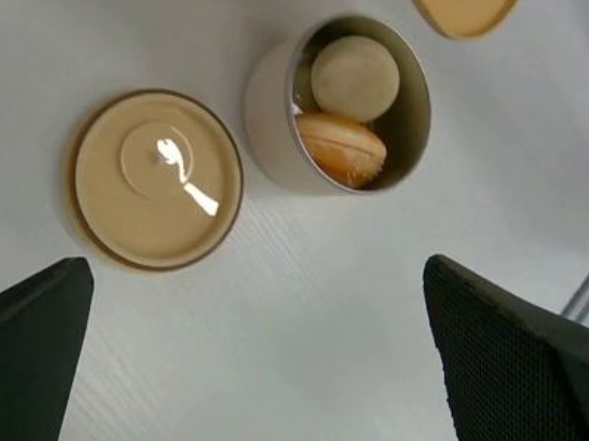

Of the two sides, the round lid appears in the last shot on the left.
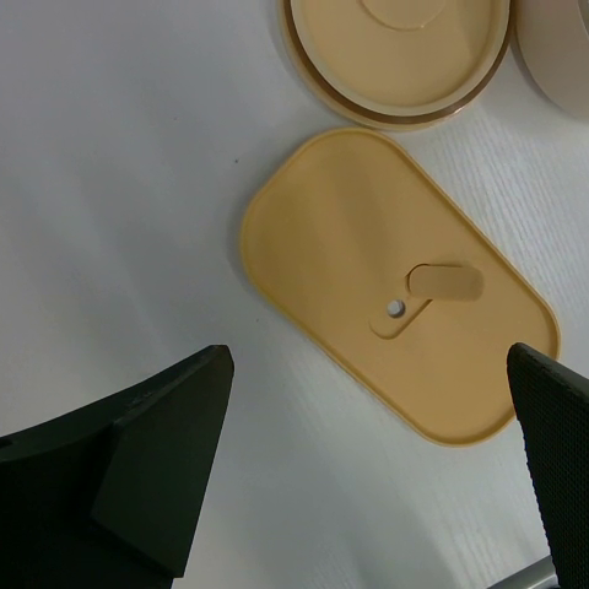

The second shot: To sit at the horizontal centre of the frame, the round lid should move left.
